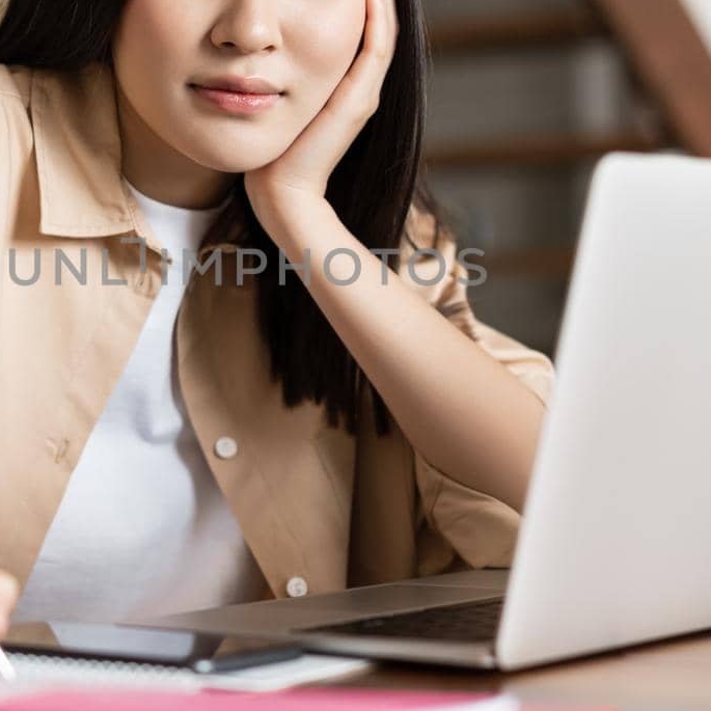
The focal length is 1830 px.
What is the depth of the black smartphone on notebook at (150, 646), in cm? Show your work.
Opposite edges: (6, 635), (294, 659)
True size ≈ 14.1 cm
Size in the image = sqrt((294 - 6)^2 + (659 - 635)^2) = 289 px
Depth = focal length * true size / size in the image = 1830 * 14.1 / 289 = 89.3 cm
